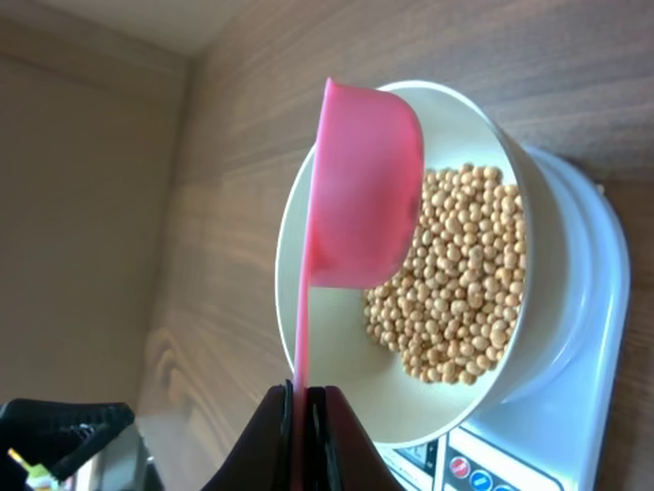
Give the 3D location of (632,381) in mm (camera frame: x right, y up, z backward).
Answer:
(138, -61, -205)

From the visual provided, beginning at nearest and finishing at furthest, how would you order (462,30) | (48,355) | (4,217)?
1. (462,30)
2. (4,217)
3. (48,355)

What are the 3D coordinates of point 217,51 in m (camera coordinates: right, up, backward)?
(-0.193, 0.341, -0.763)

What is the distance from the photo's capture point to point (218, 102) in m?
0.722

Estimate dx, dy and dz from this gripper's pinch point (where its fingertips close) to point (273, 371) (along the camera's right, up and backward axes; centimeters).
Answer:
(-5.3, -9.9, -37.4)

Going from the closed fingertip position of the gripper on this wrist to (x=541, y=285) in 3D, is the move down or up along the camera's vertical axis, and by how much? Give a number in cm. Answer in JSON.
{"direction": "up", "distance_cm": 2.1}

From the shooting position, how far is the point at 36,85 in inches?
30.18

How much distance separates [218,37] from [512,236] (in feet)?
2.346

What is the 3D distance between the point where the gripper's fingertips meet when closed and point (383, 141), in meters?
0.071

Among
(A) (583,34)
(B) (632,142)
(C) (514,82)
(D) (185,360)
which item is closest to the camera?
(B) (632,142)

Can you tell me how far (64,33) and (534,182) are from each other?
90.1 cm

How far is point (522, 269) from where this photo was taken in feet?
0.688

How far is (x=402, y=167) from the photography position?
0.122 meters

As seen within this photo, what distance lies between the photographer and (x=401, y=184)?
4.79 inches

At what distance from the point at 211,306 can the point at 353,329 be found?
40.2 cm

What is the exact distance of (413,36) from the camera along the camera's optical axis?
0.353m

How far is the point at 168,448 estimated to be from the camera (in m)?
0.723

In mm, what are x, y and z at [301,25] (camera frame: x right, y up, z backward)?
(-30, 256, -511)

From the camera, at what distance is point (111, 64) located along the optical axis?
82.1 cm

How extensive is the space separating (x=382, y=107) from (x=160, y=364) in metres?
0.813

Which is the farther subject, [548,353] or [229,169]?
[229,169]

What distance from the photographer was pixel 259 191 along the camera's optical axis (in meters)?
0.551

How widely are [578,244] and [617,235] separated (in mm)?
24

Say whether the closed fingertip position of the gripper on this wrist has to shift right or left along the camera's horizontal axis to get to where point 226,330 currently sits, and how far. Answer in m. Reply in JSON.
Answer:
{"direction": "left", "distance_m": 0.129}

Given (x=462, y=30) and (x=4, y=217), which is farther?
(x=4, y=217)

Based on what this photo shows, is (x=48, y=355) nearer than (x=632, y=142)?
No

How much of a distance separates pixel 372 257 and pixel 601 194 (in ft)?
0.498
